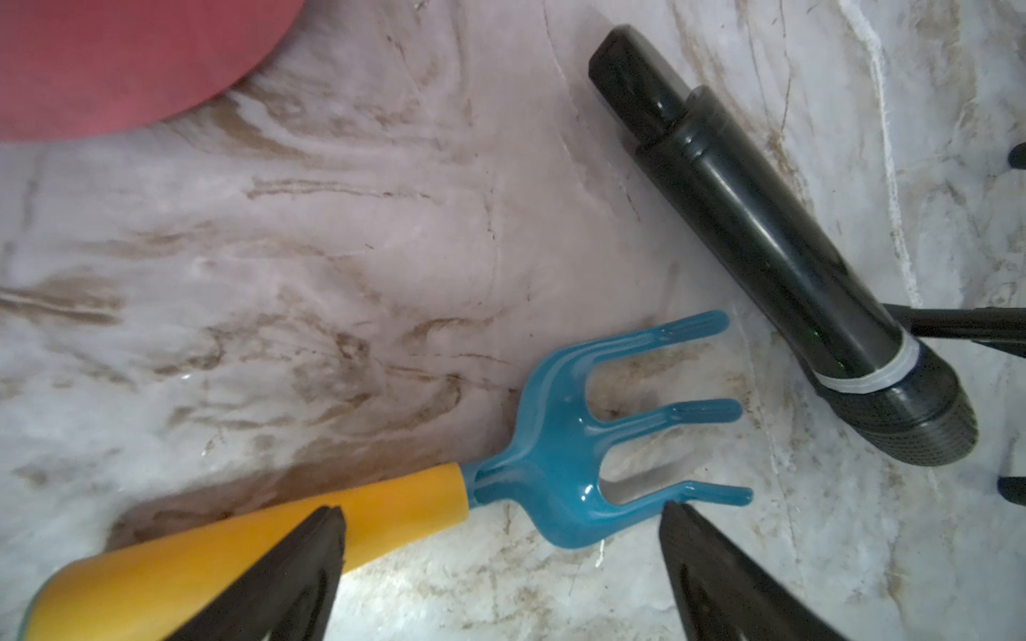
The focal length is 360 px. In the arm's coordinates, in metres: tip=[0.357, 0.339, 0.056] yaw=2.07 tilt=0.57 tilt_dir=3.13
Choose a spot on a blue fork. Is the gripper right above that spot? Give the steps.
Blue fork: pixel (560, 477)
Where the gripper would land: (482, 479)
Gap right in the image ≈ 0.030 m
Gap up in the image ≈ -0.003 m
Image right, in the arm's axes = (cos(yaw), sin(yaw)) = (cos(2.07), sin(2.07)) = (-0.479, 0.878)
Image up, in the arm's axes = (-sin(yaw), cos(yaw)) = (-0.878, -0.479)
Move = gap right × image right + gap up × image up = 0.030 × (-0.479, 0.878) + (-0.003) × (-0.878, -0.479) = (-0.012, 0.028) m
New position = tip + move = (0.357, 0.339) + (-0.012, 0.028) = (0.345, 0.367) m
Distance to move = √((-0.012)² + 0.028²) = 0.030 m
Lined up (within 0.02 m)? 0.030 ≥ 0.02, so no
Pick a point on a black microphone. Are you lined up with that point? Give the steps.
Black microphone: pixel (778, 250)
Where the gripper would land: (482, 479)
Gap right in the image ≈ 0.118 m
Gap up in the image ≈ 0.078 m
Image right, in the arm's axes = (cos(yaw), sin(yaw)) = (cos(2.07), sin(2.07)) = (-0.479, 0.878)
Image up, in the arm's axes = (-sin(yaw), cos(yaw)) = (-0.878, -0.479)
Move = gap right × image right + gap up × image up = 0.118 × (-0.479, 0.878) + 0.078 × (-0.878, -0.479) = (-0.125, 0.066) m
New position = tip + move = (0.357, 0.339) + (-0.125, 0.066) = (0.232, 0.405) m
Distance to move = √((-0.125)² + 0.066²) = 0.141 m
Lined up (within 0.02 m)? 0.141 ≥ 0.02, so no
